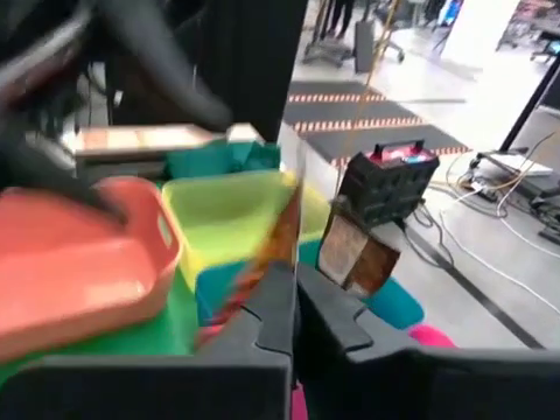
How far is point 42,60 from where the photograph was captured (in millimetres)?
143

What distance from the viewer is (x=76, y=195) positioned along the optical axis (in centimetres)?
11.9

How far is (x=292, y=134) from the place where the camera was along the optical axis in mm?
2864

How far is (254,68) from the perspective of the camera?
2119mm

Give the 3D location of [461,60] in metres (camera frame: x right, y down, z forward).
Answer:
(2.564, -2.126, 5.548)

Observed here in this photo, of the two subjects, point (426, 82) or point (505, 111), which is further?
point (426, 82)

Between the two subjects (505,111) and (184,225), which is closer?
(184,225)

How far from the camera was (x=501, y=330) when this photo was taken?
1668 mm

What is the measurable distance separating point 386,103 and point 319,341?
4121 mm

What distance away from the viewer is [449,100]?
4311mm

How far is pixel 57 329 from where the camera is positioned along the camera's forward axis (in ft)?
0.972

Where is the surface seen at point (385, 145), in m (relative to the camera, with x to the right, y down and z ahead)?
(0.545, -0.336, 2.018)

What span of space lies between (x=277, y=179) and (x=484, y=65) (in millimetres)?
6022

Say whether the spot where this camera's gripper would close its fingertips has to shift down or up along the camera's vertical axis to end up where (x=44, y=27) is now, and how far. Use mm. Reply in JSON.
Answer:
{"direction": "up", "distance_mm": 91}

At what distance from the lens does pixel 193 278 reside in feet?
1.274

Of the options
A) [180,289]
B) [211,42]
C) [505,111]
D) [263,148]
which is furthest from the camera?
[505,111]

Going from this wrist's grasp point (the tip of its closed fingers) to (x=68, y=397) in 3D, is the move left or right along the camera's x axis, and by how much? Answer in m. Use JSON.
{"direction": "left", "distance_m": 0.024}

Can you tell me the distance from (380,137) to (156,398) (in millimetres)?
3270

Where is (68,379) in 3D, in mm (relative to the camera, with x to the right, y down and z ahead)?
(-20, 16, 34)

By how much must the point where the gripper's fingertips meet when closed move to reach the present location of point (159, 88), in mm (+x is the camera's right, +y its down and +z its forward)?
(-48, -64, 28)

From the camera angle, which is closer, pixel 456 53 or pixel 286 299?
pixel 286 299

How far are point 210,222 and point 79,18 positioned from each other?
35.1 centimetres

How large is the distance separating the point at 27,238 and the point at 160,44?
1.095 feet

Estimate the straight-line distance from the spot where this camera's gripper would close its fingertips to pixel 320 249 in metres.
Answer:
0.287

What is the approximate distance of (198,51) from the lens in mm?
2078

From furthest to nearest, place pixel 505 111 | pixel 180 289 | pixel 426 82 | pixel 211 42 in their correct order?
pixel 426 82 → pixel 505 111 → pixel 211 42 → pixel 180 289

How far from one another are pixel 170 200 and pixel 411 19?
625.8 cm
